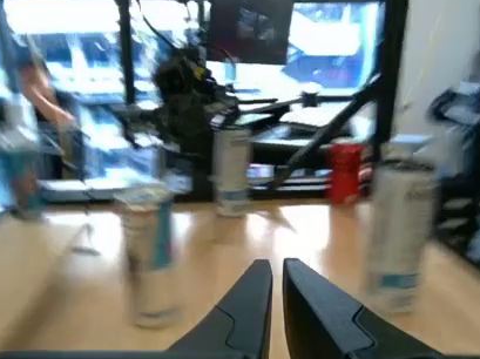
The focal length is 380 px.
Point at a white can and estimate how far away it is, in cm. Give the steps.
Position in the image: (232, 137)
Endpoints: (232, 127), (232, 216)
Apparent span = 216 - 127 = 89 px
Real span: about 15.5 cm
Depth = focal length * real span / apparent span = 380 * 15.5 / 89 = 66.2 cm
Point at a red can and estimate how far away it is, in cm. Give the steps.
Position in the image: (345, 146)
Endpoints: (342, 205), (347, 139)
Apparent span = sqrt((347 - 342)^2 + (205 - 139)^2) = 66 px
Real span: about 12.3 cm
Depth = focal length * real span / apparent span = 380 * 12.3 / 66 = 70.8 cm
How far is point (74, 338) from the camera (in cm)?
36.3
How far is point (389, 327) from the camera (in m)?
0.066
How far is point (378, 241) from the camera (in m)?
0.382
